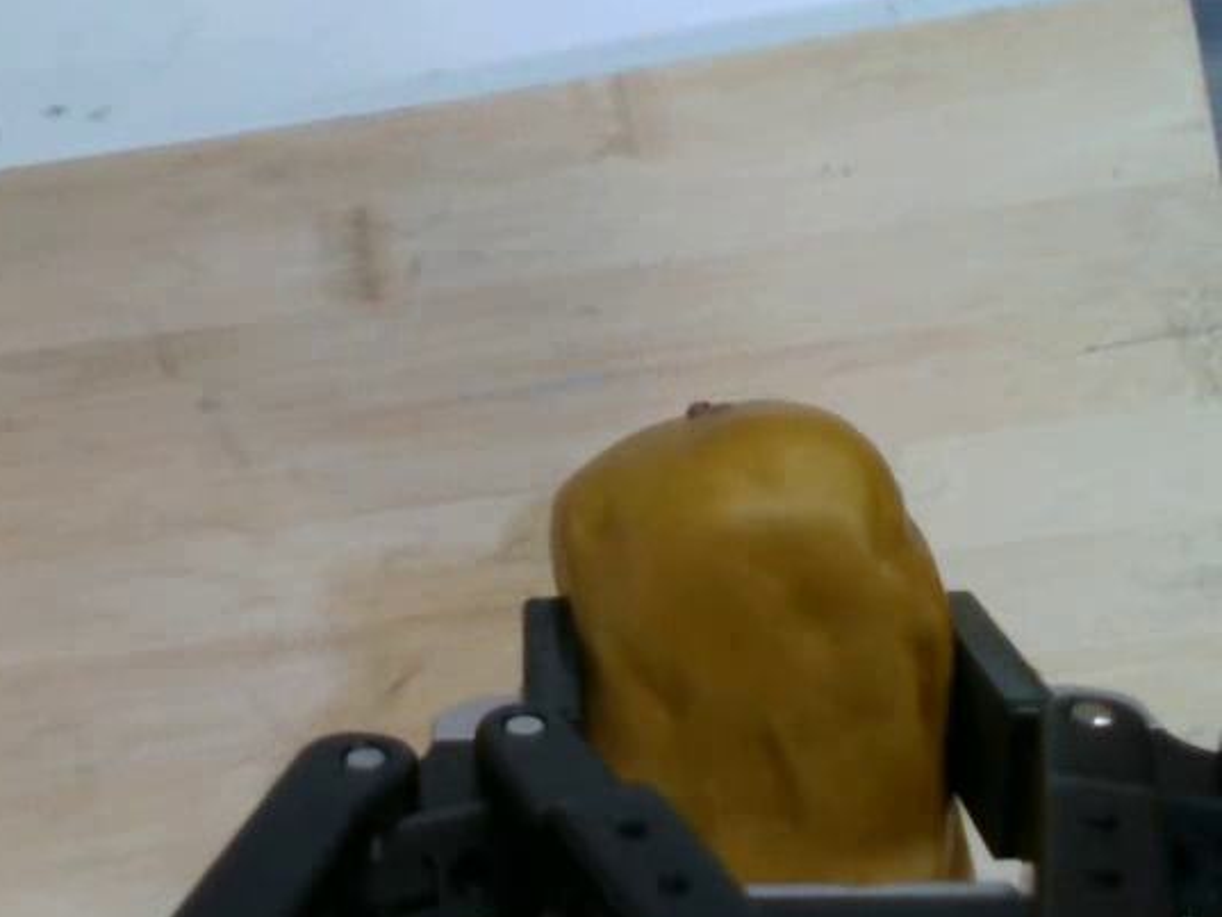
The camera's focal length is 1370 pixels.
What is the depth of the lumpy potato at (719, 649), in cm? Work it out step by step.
Actual size ~ 4.4 cm
Edges: (584, 661), (952, 631)
Size in the image = sqrt((952 - 584)**2 + (661 - 631)**2) = 369 px
Distance = focal length * actual size / size in the image = 1370 * 4.4 / 369 = 16.3 cm
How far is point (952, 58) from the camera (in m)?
0.314
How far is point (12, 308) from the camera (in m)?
0.326
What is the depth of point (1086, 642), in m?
0.296
